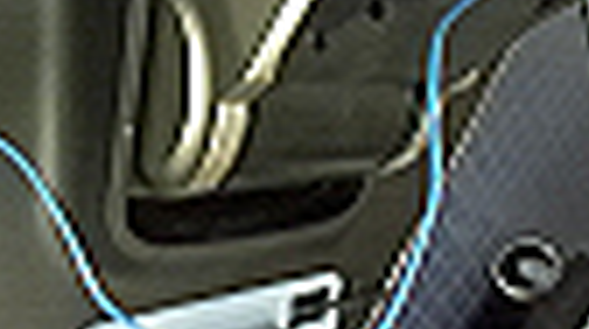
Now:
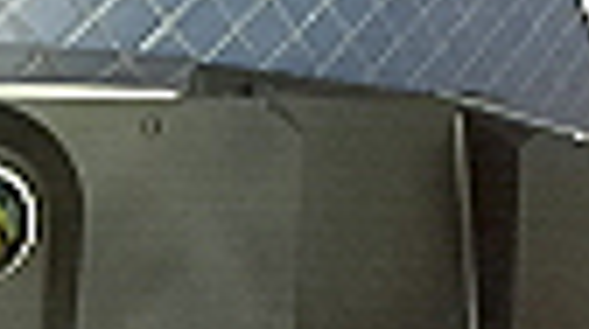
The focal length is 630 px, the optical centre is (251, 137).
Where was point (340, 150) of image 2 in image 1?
out of view
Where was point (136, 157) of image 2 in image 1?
out of view
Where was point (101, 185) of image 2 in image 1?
out of view
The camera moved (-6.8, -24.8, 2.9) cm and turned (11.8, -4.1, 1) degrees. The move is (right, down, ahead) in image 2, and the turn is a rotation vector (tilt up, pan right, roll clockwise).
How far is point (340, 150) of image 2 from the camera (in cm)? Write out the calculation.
Same point in image 1: out of view, so can't triangulate
Depth by eye ≈ 44.6 cm
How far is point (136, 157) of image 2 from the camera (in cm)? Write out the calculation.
Same point in image 1: out of view, so can't triangulate
Depth by eye ≈ 31.4 cm
